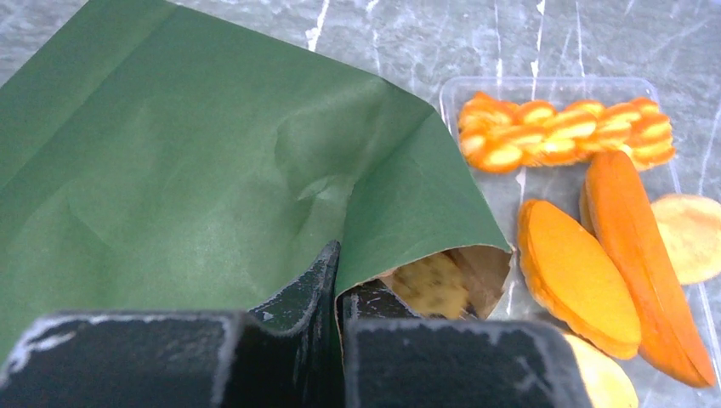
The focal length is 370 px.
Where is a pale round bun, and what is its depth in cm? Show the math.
Pixel: (692, 239)
Edge pixels: (682, 194), (708, 278)
Apparent span = √((708 - 682)² + (278 - 194)²) = 88 px
Actual span ≈ 7.5 cm
Distance from the camera = focal length · actual span / apparent span = 370 · 7.5 / 88 = 31.5 cm
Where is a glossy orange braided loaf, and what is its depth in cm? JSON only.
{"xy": [564, 131], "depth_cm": 33.5}
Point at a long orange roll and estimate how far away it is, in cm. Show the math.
Pixel: (642, 264)
Edge pixels: (597, 154), (685, 383)
Apparent span = √((685 - 597)² + (383 - 154)²) = 245 px
Actual span ≈ 19.5 cm
Distance from the camera = focal length · actual span / apparent span = 370 · 19.5 / 245 = 29.4 cm
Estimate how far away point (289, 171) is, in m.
0.24
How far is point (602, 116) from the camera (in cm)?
34.9
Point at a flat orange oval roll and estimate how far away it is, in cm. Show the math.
Pixel: (578, 281)
Edge pixels: (550, 312), (604, 252)
Apparent span = √((604 - 550)² + (312 - 252)²) = 81 px
Actual span ≈ 6.6 cm
Distance from the camera = focal length · actual span / apparent span = 370 · 6.6 / 81 = 30.1 cm
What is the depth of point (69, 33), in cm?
29.3
